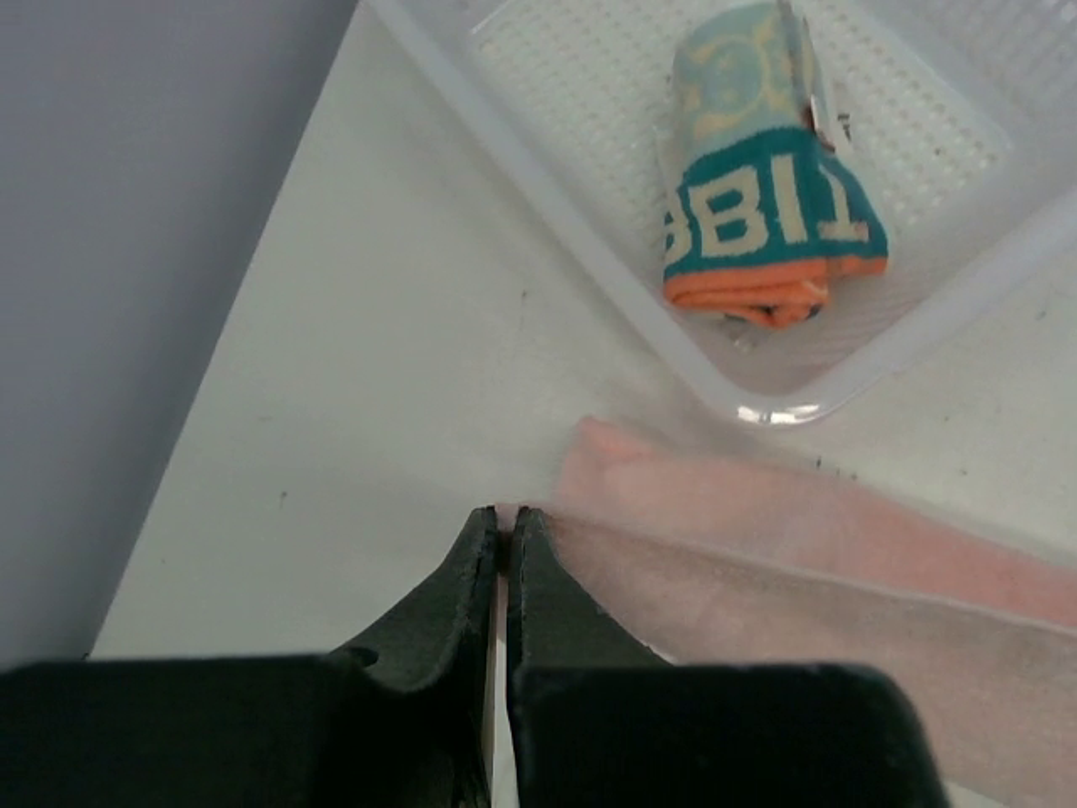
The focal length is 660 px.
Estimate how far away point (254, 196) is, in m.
0.422
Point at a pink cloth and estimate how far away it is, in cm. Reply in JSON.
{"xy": [981, 630], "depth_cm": 30.0}
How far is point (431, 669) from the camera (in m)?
0.066
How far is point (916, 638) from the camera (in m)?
0.299
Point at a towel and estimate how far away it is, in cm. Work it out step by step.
Location: (768, 217)
Edge pixels: (688, 37), (797, 321)
Apparent size = √((797 − 688)² + (321 − 37)²) = 304 px
Actual size ≈ 14.4 cm
Depth = focal length × actual size / apparent size = 660 × 14.4 / 304 = 31.3 cm
